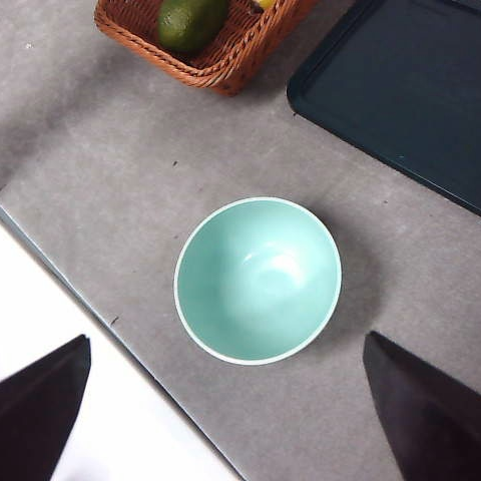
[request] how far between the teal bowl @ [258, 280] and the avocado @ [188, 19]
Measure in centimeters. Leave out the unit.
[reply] 24.9
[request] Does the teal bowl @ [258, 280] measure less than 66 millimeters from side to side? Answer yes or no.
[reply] No
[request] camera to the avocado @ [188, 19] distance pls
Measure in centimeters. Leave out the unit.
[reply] 41.7
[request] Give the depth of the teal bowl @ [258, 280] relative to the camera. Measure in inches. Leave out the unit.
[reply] 14.3
